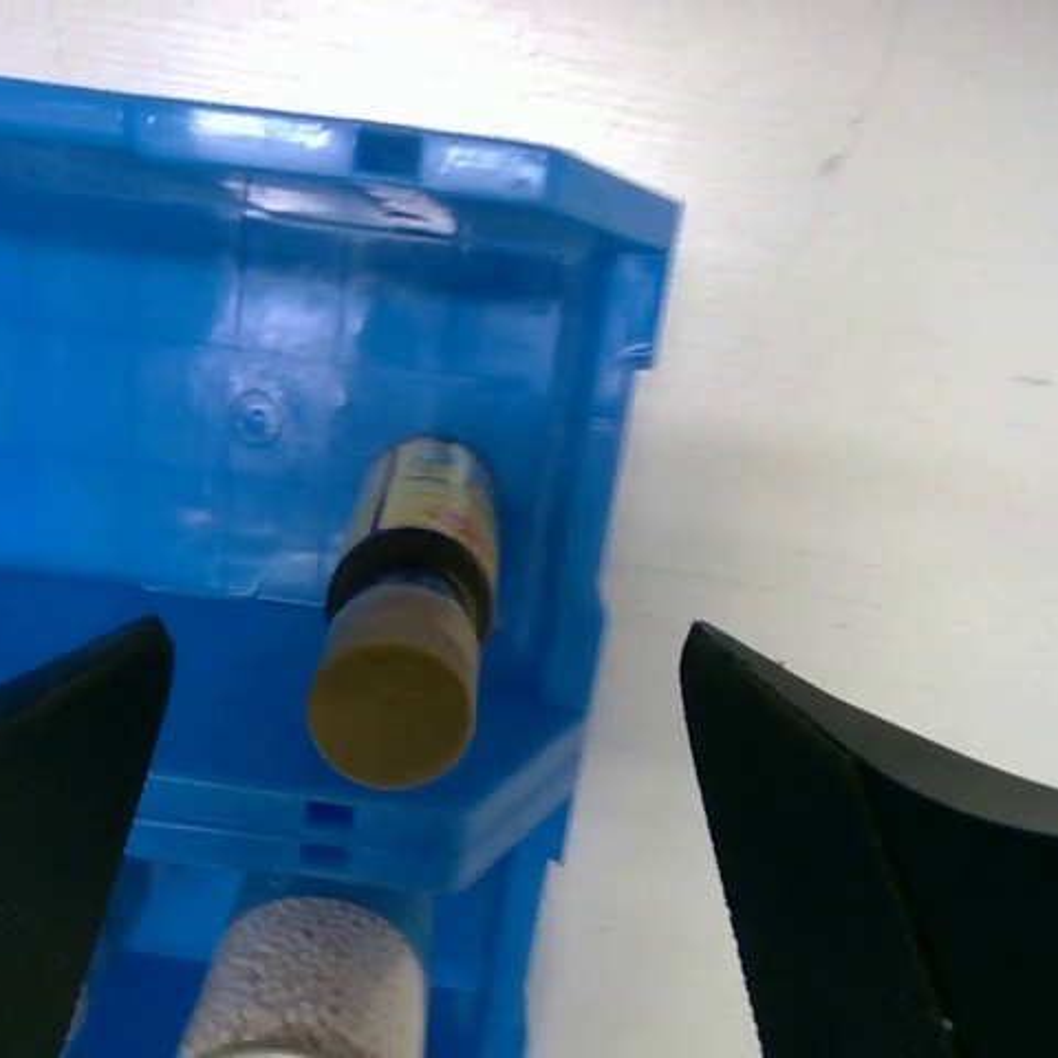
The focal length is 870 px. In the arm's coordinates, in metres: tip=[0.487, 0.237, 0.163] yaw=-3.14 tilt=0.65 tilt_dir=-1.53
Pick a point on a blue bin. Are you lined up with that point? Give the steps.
Blue bin: pixel (84, 397)
Spot straight below the gripper: (422, 638)
Error right in the image ≈ -0.120 m
Error up in the image ≈ 0.030 m
Image right, in the arm's axes = (cos(yaw), sin(yaw)) = (cos(-3.14), sin(-3.14)) = (-1.000, -0.002)
Image up, in the arm's axes = (-sin(yaw), cos(yaw)) = (0.002, -1.000)
Move = error right × image right + error up × image up = -0.120 × (-1.000, -0.002) + 0.030 × (0.002, -1.000) = (0.120, -0.030) m
Goal = tip + move = (0.487, 0.237) + (0.120, -0.030) = (0.607, 0.207) m
Distance to move = √(0.120² + (-0.030)²) = 0.124 m
Lined up (within 0.02 m)? 0.124 ≥ 0.02, so no
